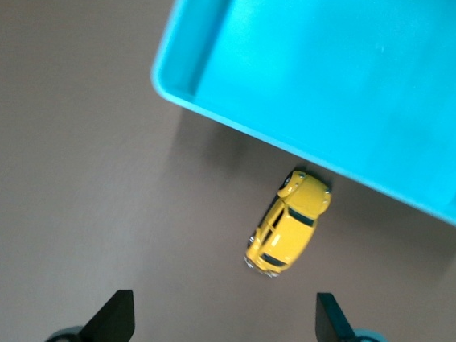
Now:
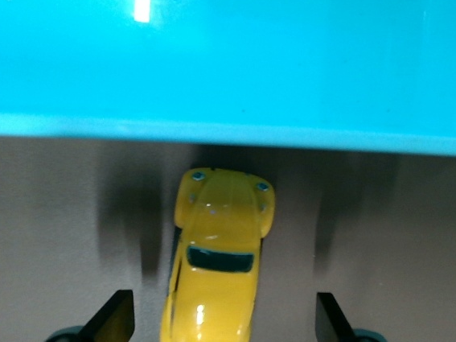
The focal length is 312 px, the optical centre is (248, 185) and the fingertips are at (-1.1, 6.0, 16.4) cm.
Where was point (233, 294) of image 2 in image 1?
[301, 233]
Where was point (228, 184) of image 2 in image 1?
[313, 184]
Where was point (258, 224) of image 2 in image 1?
[319, 208]
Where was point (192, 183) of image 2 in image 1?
[298, 178]
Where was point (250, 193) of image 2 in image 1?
[320, 192]
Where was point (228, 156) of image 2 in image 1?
[314, 169]
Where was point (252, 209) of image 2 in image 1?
[319, 200]
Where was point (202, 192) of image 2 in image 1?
[302, 184]
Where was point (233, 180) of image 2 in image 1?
[315, 183]
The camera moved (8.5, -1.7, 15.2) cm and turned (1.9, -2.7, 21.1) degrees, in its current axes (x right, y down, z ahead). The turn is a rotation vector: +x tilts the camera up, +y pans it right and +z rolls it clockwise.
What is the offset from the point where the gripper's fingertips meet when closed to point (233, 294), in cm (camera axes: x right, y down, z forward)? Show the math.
Match in image 1: (301, 233)
Lens distortion: small
With the camera's turn undone = (301, 233) rotated by (-1.9, 2.7, -21.1) degrees = (332, 219)
Disparity in x = 332 − 233 = 99 px
Pixels from centre = 332 − 248 = 84 px
Depth = (focal length × move right − pixels from centre × move ahead) / disparity = (312 × 8.5 − 84 × 15.2) / 99 = (2652 − 1276.8) / 99 = 1375.2 / 99 = 13.9 cm
Right of the camera = (x − centre x) × depth / focal length = (233 − 248) × 13.9 / 312 = -0.7 cm
Down from the camera = (y − centre y) × depth / focal length = (294 − 185) × 13.9 / 312 = 4.9 cm
Offset = (right, down, depth) − fingertips = (-0.7, 4.9, 13.9) − (-1.1, 6.0, 16.4) = (0.4, -1.1, -2.5) cm
If I closed now, would that point be between the fingertips? maybe
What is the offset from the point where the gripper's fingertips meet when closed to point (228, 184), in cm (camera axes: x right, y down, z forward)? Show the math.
Match in image 1: (313, 184)
Lens distortion: small
With the camera's turn undone = (313, 184) rotated by (-1.9, 2.7, -21.1) degrees = (325, 168)
Disparity in x = 325 − 228 = 97 px
Pixels from centre = 325 − 248 = 77 px
Depth = (focal length × move right − pixels from centre × move ahead) / disparity = (312 × 8.5 − 77 × 15.2) / 97 = (2652 − 1170.4) / 97 = 1481.6 / 97 = 15.3 cm
Right of the camera = (x − centre x) × depth / focal length = (228 − 248) × 15.3 / 312 = -1.0 cm
Down from the camera = (y − centre y) × depth / focal length = (184 − 185) × 15.3 / 312 = 0.0 cm
Offset = (right, down, depth) − fingertips = (-1.0, 0.0, 15.3) − (-1.1, 6.0, 16.4) = (0.1, -6.0, -1.1) cm
If I closed now, would that point be between the fingertips? no
